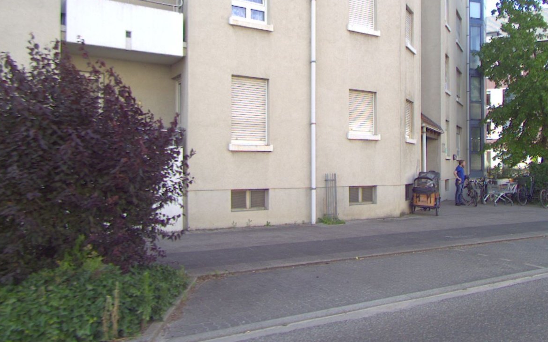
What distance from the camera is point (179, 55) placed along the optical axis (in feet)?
33.4

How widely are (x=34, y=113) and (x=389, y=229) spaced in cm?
730

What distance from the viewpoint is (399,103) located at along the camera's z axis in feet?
44.2

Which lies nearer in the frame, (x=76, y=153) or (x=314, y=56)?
(x=76, y=153)

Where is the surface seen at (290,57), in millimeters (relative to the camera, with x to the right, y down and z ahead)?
(420, -2700, 11323)

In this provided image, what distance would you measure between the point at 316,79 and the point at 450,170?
27.1ft

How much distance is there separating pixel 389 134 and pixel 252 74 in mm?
4485

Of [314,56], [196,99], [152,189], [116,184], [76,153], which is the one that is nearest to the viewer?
[76,153]

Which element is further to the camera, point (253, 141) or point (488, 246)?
point (253, 141)

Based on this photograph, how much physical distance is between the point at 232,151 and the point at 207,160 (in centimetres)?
63

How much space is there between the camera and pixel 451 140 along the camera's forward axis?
21784mm

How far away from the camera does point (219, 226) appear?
33.9ft

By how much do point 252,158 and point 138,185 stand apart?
5940mm

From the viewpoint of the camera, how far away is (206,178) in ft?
33.7

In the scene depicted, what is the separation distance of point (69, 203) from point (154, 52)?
6.41 meters

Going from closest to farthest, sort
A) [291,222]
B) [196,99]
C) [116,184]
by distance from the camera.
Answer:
1. [116,184]
2. [196,99]
3. [291,222]

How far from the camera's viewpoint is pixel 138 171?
4.99 meters

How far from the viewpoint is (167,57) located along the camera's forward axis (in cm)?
1063

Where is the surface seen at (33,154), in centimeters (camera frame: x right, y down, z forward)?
(-229, -16, 448)

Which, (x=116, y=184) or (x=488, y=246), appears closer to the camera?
(x=116, y=184)

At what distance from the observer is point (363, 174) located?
12.5 meters

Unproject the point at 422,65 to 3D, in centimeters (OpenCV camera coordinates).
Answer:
(617, -423, 1889)

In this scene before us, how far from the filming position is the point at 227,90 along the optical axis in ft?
34.8
